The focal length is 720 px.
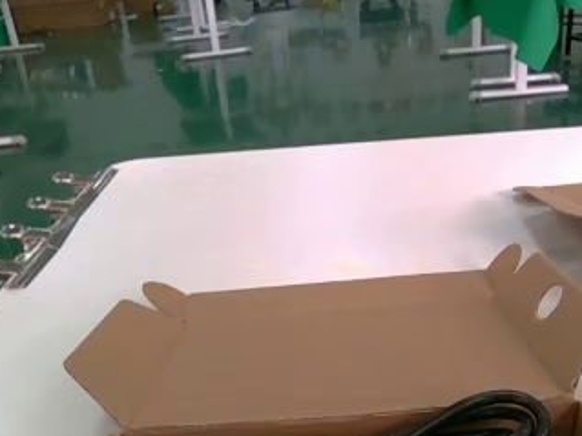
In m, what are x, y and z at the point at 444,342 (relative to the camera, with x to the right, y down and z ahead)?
(0.092, 0.074, 0.419)

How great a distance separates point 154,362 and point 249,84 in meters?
3.813

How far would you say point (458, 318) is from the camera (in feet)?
1.470

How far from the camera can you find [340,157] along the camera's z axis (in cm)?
80.3

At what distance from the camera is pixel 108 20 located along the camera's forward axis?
5.994 metres

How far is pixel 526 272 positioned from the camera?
1.451 ft

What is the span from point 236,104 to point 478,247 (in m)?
3.282

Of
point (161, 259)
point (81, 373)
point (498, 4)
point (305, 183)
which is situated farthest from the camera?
point (498, 4)

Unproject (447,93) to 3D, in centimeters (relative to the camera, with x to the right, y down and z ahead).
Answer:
(78.3, -61.4, 358.1)

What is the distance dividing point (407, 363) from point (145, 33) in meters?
5.722

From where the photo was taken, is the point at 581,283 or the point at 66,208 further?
the point at 66,208

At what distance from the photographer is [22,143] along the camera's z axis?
3.514 metres

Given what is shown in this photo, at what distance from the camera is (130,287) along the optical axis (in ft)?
1.891

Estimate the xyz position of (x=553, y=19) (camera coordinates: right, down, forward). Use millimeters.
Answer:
(968, -731, 2634)

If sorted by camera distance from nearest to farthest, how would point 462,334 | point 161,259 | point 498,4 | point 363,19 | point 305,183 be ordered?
point 462,334 → point 161,259 → point 305,183 → point 498,4 → point 363,19

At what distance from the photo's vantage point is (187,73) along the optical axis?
4.519 meters

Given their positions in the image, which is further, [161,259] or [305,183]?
[305,183]

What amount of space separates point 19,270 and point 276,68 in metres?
3.892

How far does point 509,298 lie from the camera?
44.8cm

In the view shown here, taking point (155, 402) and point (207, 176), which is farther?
point (207, 176)

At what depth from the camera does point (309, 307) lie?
19.20 inches

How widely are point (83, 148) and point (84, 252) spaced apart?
286.2 centimetres

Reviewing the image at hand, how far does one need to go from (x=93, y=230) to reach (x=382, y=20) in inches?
198.13
